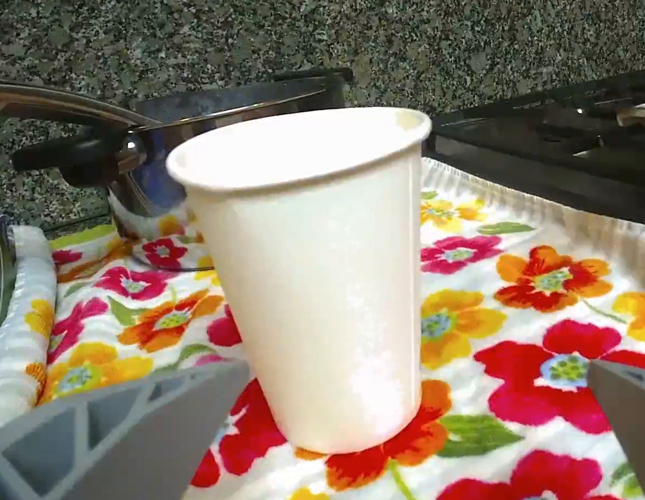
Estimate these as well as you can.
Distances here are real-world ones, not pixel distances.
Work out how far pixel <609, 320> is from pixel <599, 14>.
roughly 69.8 cm
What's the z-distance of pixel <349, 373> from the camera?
roughly 17.0 cm
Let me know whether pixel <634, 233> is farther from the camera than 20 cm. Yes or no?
yes
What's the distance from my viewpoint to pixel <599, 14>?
roughly 72.1 cm
